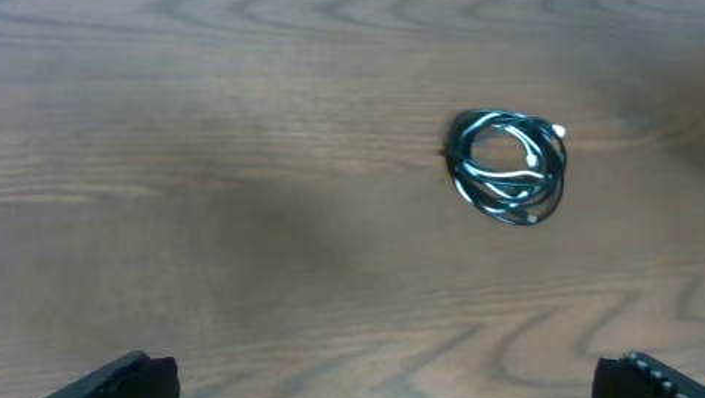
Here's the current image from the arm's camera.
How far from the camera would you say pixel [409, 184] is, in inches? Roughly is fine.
21 in

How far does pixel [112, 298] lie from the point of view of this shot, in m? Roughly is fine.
0.43 m

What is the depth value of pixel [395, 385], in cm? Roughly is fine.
42 cm

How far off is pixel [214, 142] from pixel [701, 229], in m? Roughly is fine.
0.58 m

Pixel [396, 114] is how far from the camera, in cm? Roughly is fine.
56 cm

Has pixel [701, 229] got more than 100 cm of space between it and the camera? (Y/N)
N

